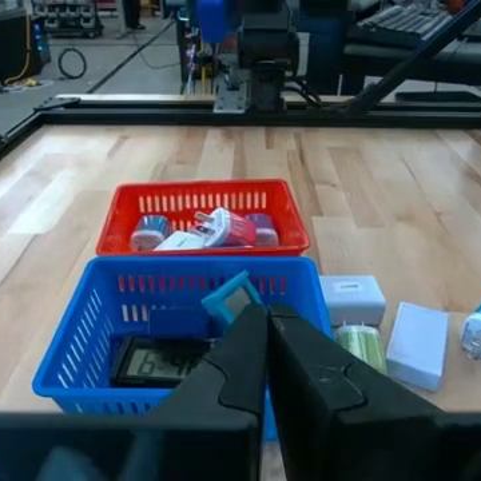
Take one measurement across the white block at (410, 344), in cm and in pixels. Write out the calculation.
Actual size ≈ 3.4 cm
Edges: (391, 340), (445, 353)
Size in the image = √((445 − 391)² + (353 − 340)²) = 56 px
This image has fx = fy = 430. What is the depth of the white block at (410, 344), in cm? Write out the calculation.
Distance = focal length × actual size / size in the image = 430 × 3.4 / 56 = 26.1 cm
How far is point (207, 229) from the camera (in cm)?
34.5
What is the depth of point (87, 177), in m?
0.535
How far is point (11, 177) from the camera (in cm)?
53.5
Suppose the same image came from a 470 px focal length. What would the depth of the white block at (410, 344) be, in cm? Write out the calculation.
Distance = focal length × actual size / size in the image = 470 × 3.4 / 56 = 28.5 cm
